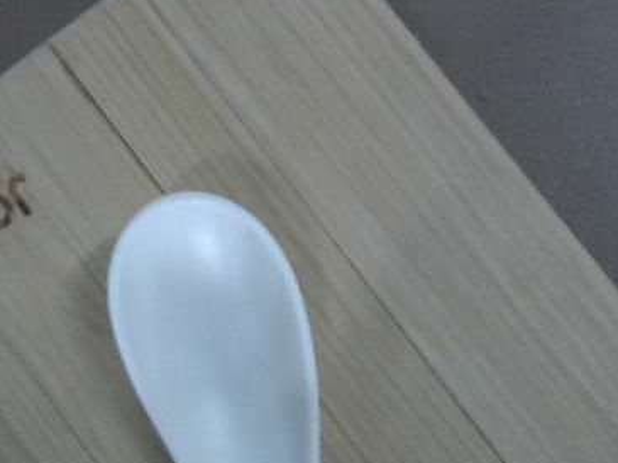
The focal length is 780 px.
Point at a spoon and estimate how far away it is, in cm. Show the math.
Position in the image: (214, 333)
Edges: (162, 441), (319, 396)
Apparent size = sqrt((319 - 162)^2 + (441 - 396)^2) = 163 px
Actual size ≈ 3.1 cm
Depth = focal length * actual size / apparent size = 780 * 3.1 / 163 = 14.8 cm
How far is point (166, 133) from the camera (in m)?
0.17
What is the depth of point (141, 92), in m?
0.17
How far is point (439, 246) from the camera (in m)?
0.17
